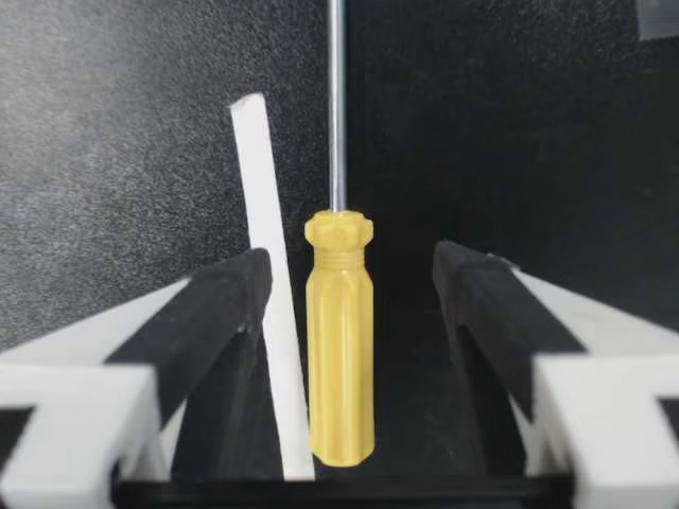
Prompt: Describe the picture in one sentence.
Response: A screwdriver with a yellow handle lies next to a thin white strip on a dark surface, between two black and white gripper fingers.

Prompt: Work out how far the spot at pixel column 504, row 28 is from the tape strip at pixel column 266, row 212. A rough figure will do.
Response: 3 in

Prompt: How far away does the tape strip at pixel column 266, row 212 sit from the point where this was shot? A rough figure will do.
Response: 7 in

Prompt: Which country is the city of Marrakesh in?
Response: Morocco

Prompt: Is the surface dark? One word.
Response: Yes

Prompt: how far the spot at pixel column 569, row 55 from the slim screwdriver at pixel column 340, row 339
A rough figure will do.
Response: 4 in

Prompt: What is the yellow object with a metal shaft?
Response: A screwdriver

